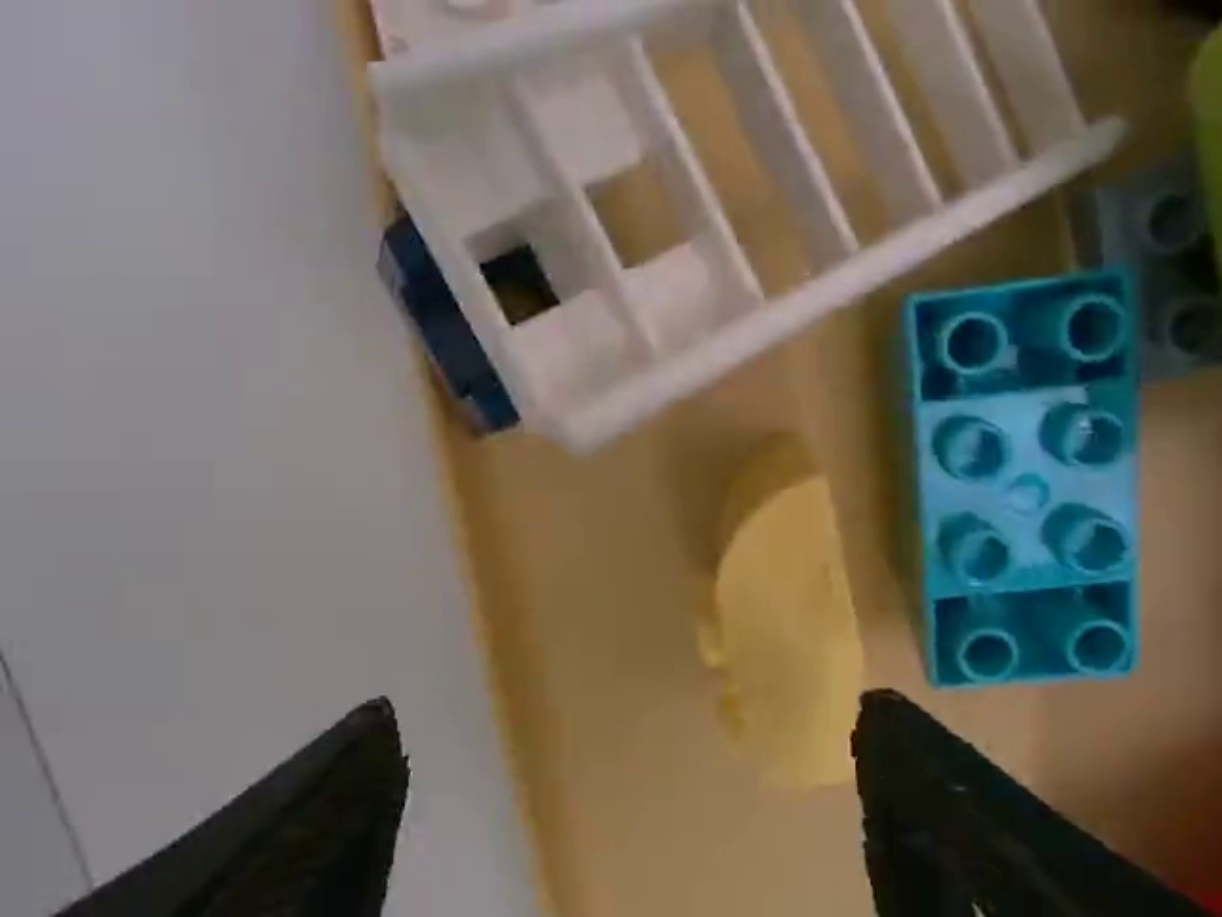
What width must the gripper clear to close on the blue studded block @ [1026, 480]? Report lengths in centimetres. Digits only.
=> 3.4
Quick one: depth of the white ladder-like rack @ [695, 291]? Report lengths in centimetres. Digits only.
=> 9.3
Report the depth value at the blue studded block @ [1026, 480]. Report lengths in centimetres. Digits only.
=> 11.9
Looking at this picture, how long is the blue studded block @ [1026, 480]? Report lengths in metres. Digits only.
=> 0.065
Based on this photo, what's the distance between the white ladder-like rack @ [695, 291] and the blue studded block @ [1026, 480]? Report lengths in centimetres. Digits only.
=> 6.6
